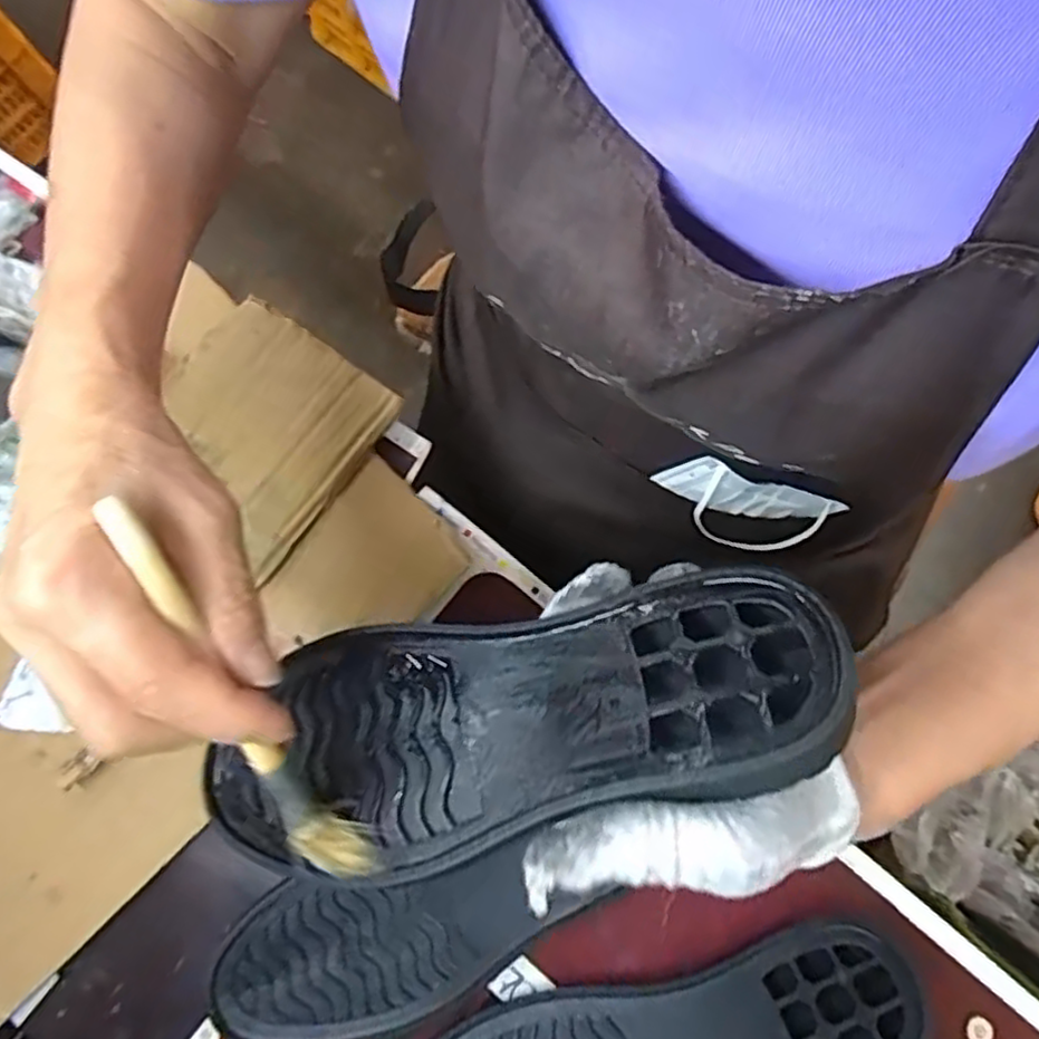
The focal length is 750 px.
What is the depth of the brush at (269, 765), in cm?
23.1
